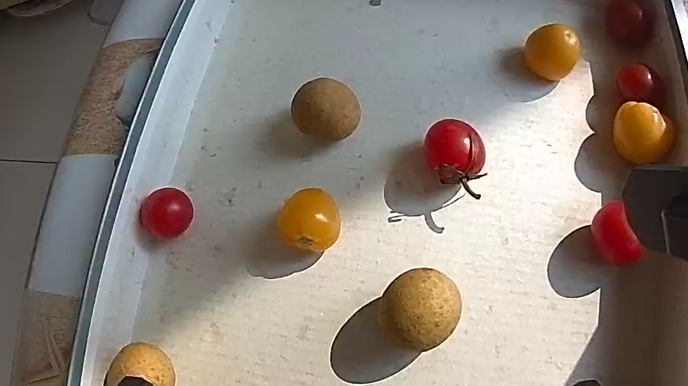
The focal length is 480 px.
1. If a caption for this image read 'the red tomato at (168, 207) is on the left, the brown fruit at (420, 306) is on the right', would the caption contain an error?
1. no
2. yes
1. no
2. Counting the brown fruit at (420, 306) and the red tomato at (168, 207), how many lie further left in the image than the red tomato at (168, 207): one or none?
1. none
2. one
1. none
